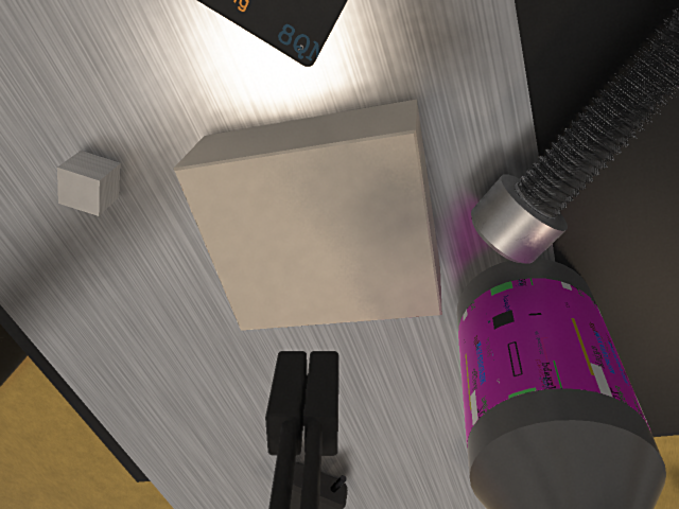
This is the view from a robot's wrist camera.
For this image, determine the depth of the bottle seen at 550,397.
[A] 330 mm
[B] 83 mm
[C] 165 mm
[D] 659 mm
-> C
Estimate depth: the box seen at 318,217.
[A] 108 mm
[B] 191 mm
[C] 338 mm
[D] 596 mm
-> B
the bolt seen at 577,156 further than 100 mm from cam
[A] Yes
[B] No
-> A
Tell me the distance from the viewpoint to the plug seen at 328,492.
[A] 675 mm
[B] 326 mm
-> B
